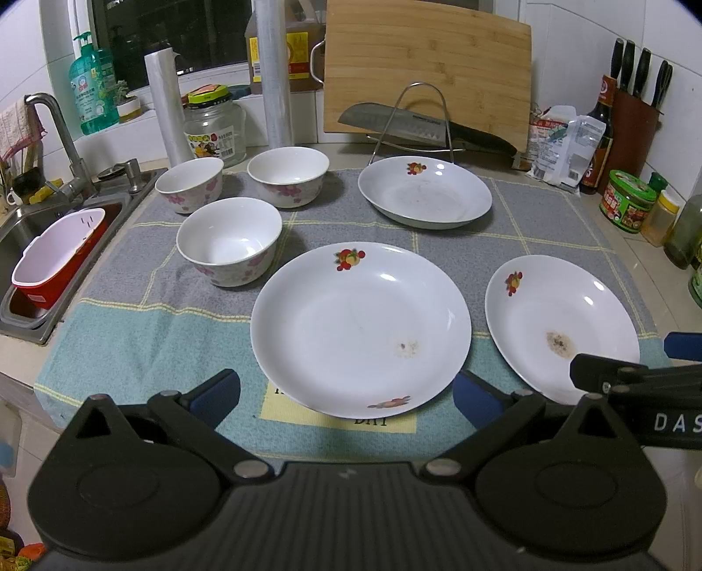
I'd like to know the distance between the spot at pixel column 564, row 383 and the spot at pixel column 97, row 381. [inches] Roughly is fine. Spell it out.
Seventeen inches
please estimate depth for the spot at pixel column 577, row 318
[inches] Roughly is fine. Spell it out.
Eleven inches
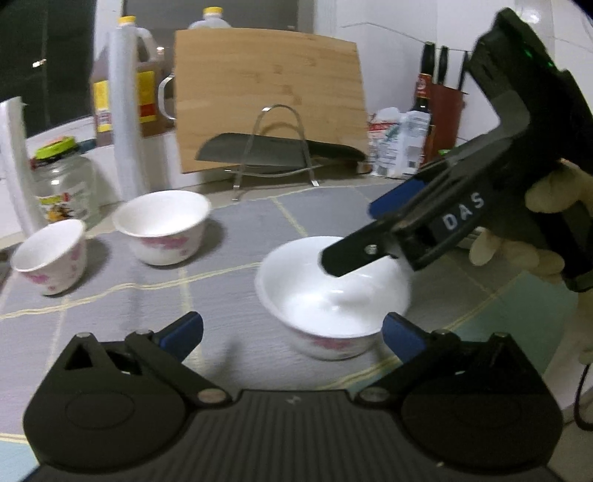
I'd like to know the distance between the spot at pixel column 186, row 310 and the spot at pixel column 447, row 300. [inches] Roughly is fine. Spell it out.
Ten inches
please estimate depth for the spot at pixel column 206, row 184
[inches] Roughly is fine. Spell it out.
Nineteen inches
